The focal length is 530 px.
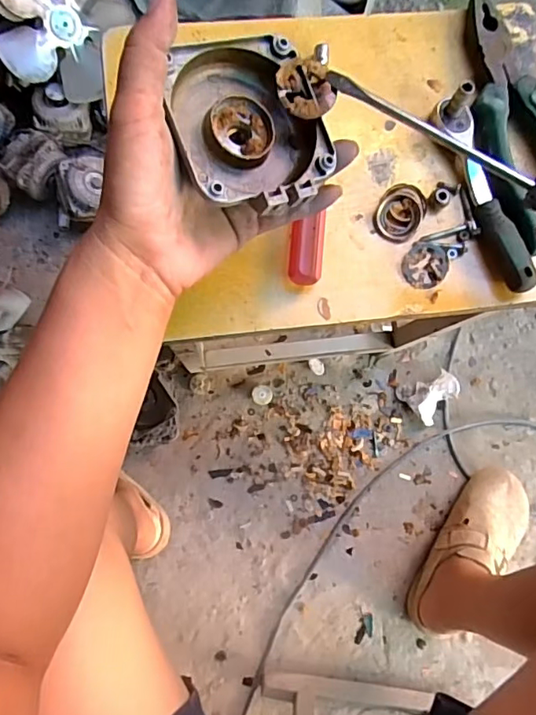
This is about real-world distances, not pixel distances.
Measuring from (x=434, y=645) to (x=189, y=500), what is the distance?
399mm

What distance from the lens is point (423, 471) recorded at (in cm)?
80.0

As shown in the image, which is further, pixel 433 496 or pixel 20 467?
pixel 433 496

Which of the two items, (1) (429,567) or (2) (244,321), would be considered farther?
(1) (429,567)

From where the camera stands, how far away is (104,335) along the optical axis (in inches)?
10.34

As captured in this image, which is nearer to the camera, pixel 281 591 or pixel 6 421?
pixel 6 421

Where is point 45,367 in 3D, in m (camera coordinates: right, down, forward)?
(-0.107, 0.005, 0.257)

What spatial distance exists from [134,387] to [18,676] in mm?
141

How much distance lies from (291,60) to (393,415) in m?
0.609

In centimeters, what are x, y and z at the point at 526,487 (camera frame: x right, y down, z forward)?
(38.7, 19.5, 80.0)

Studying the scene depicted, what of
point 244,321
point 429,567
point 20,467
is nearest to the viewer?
point 20,467

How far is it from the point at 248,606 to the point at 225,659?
7.5 centimetres

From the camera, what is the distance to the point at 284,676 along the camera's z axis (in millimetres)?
724

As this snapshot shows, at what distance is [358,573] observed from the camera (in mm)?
759

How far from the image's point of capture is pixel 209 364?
722mm

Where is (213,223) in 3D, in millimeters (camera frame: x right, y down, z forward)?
(-31, -75, 299)

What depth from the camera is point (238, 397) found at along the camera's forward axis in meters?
0.796

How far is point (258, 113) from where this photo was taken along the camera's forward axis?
0.290 meters

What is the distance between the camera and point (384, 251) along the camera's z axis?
390mm

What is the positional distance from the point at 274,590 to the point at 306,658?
0.101 metres

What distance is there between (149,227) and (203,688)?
69.4 centimetres

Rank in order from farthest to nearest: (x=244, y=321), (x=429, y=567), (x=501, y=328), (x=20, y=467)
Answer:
(x=501, y=328)
(x=429, y=567)
(x=244, y=321)
(x=20, y=467)

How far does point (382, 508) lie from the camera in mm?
783
